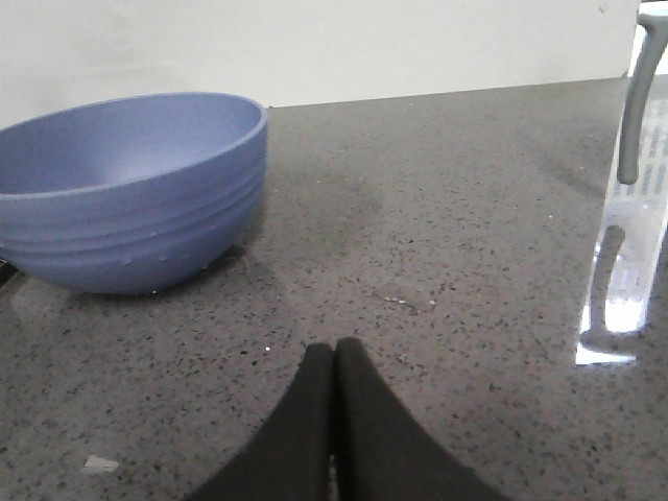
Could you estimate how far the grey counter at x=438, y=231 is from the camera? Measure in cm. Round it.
Around 29 centimetres
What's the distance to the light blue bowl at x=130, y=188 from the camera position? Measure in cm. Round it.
Around 19 centimetres
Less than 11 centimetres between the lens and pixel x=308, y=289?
Nope
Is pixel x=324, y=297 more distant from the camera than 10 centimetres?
Yep
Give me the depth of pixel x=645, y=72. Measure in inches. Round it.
Around 10 inches
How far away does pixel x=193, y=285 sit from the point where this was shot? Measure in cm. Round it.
Around 26 centimetres
